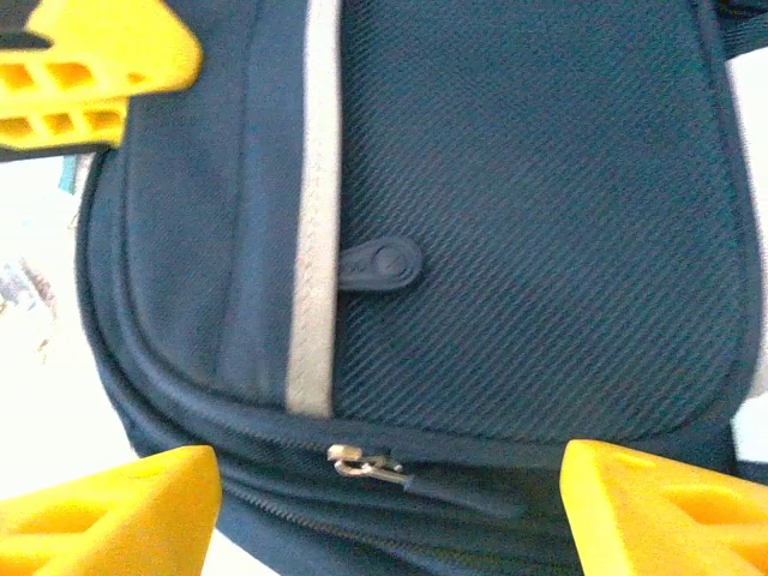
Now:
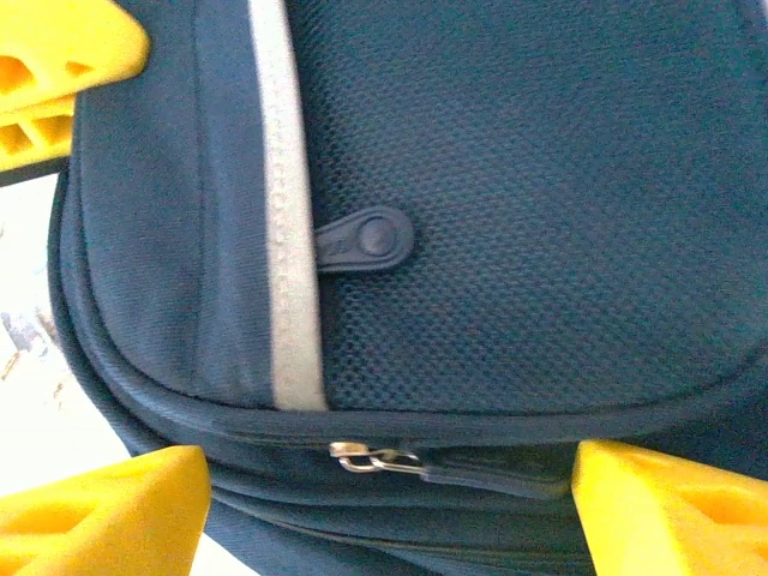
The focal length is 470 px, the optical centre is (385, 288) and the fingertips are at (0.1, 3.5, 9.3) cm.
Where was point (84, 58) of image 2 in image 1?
[144, 70]
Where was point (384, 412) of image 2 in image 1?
[381, 424]
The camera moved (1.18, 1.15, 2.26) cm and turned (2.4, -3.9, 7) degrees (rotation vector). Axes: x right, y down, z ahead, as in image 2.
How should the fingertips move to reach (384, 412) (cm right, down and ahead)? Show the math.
Match in image 1: (381, 424)
Lens distortion: small
Without the rotation = (381, 424) rotated by (-2.4, 3.9, -7) degrees = (431, 444)
Parallax in x = 431 - 384 = 47 px
Pixels from centre = 431 - 385 = 46 px
Depth = (focal length * move right - pixels from centre * move ahead) / parallax = (470 * 1.18 - 46 * 2.26) / 47 = (554.6 - 103.96) / 47 = 450.64 / 47 = 9.6 cm
Right of the camera = (x - centre x) * depth / focal length = (384 - 385) * 9.6 / 470 = 0.0 cm
Down from the camera = (y - centre y) * depth / focal length = (412 - 288) * 9.6 / 470 = 2.5 cm
From the fingertips = (right, down, depth) - fingertips = (0.0, 2.5, 9.6) - (0.1, 3.5, 9.3) = (-0.1, -1.0, 0.3) cm
Between the fingers? maybe
